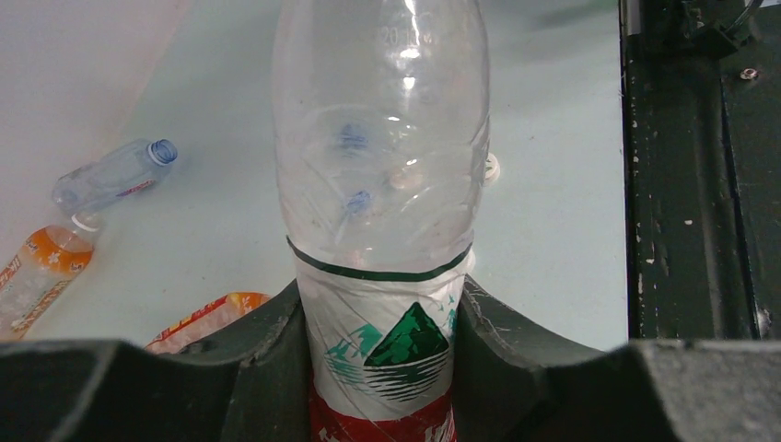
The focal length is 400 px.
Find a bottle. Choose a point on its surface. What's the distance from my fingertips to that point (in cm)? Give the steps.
Where the fingertips would meet: at (386, 269), depth ≈ 14.9 cm
Bottle: at (134, 168), depth ≈ 50.3 cm
Ahead = object depth − fingertip depth = 50.3 − 14.9 = 35.4 cm
Right of the fingertips ≈ -33.0 cm
Down from the fingertips ≈ -8.7 cm
Straight-line distance = √(ahead² + right² + down²) = √(35.4² + (-33.0)² + (-8.7)²) = 49.2 cm
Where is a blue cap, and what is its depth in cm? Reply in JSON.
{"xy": [161, 149], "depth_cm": 50.4}
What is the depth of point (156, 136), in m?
0.585
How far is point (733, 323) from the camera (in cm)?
24.0
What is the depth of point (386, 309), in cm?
8.6
